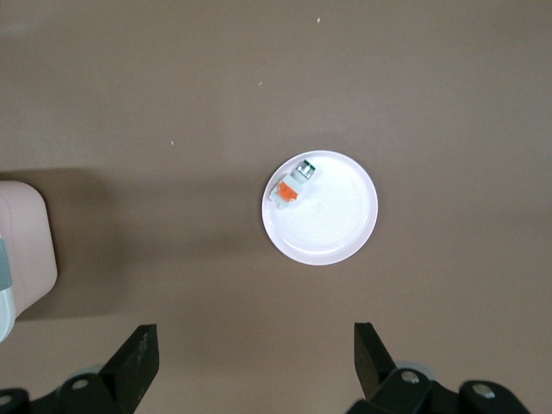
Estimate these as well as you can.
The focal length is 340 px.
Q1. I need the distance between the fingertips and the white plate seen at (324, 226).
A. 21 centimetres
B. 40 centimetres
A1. B. 40 centimetres

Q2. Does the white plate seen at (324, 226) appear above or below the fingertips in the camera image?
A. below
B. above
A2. B. above

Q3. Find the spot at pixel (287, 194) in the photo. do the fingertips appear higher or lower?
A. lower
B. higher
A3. A. lower

